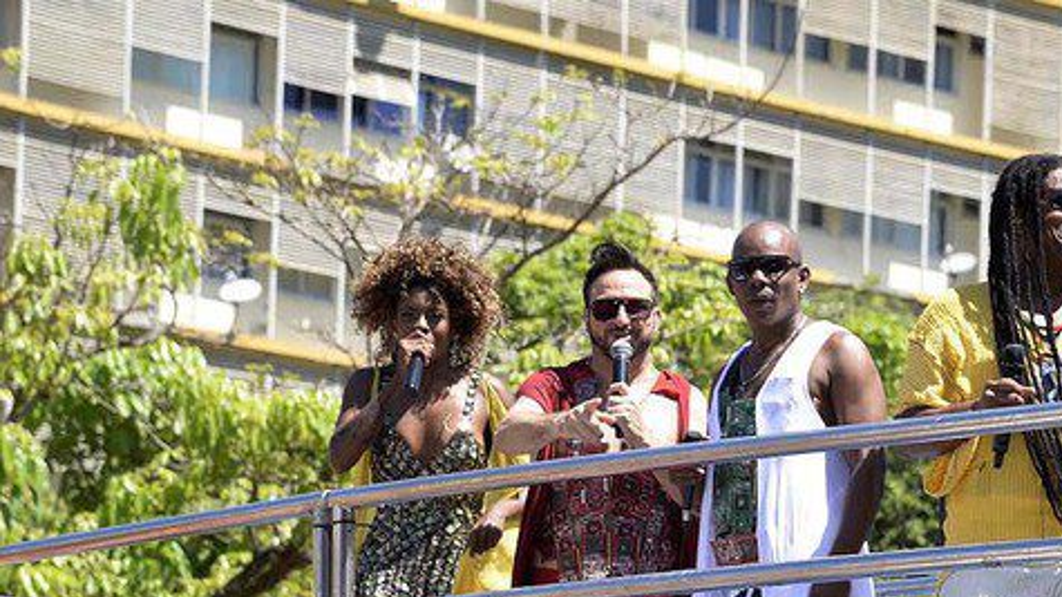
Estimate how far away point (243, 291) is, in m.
54.019
